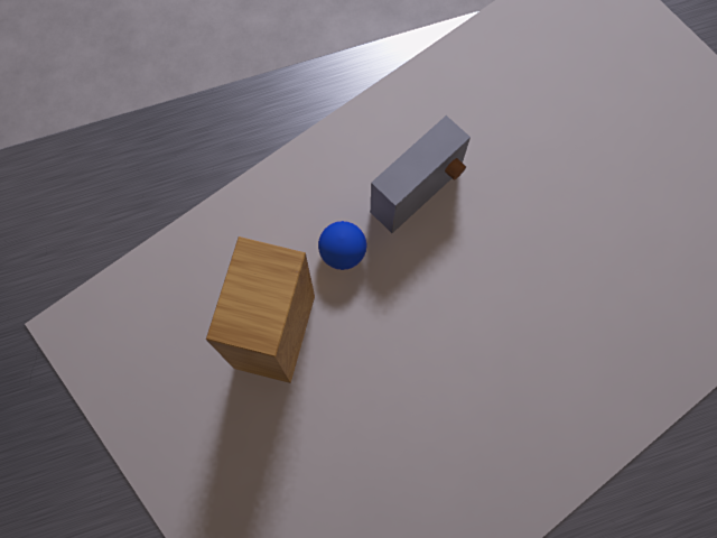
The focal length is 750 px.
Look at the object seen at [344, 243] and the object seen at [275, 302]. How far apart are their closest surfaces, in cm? 2.6
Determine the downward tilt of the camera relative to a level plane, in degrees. 73
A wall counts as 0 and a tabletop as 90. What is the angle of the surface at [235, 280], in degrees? 90
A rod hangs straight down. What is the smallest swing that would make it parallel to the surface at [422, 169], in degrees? 89
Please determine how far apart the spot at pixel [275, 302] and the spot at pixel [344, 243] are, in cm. 12.2
